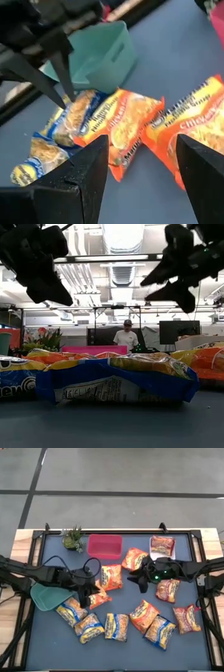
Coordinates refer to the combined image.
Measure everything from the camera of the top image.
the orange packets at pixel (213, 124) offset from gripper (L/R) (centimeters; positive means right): 8
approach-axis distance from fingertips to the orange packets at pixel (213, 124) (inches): 4
